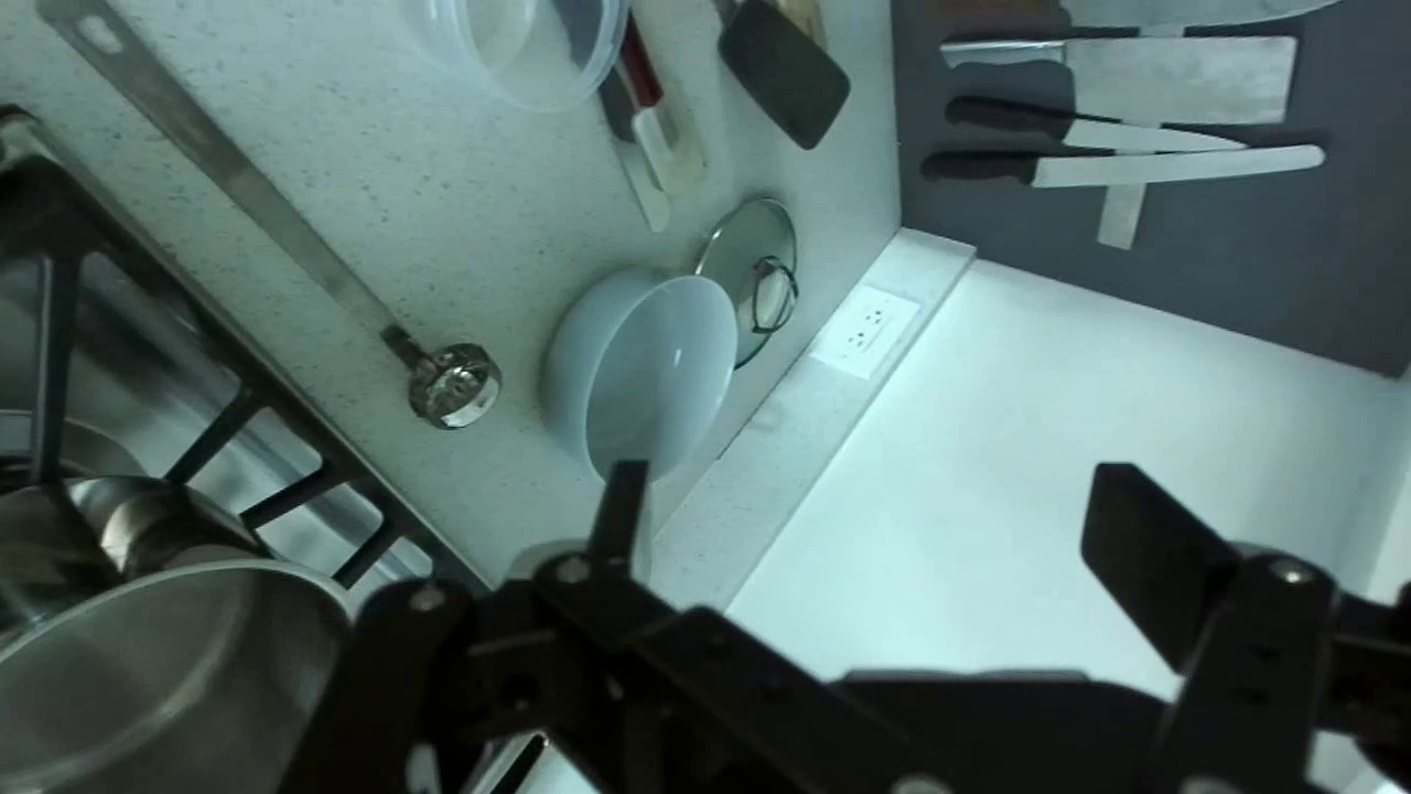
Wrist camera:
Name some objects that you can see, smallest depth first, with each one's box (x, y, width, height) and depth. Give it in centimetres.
stainless steel pot: [0, 476, 267, 172], 31.3 cm
gas stove: [0, 109, 484, 491], 36.8 cm
stainless steel pot: [0, 560, 349, 234], 37.9 cm
metal ladle: [36, 0, 466, 429], 49.9 cm
black spatula: [719, 0, 131, 150], 63.9 cm
metal cleaver: [940, 36, 357, 89], 65.5 cm
white bowl: [541, 269, 196, 212], 68.7 cm
black handled knife: [946, 97, 301, 55], 78.0 cm
black handled knife: [920, 146, 406, 43], 83.5 cm
white electrical outlet: [809, 285, 110, 94], 94.6 cm

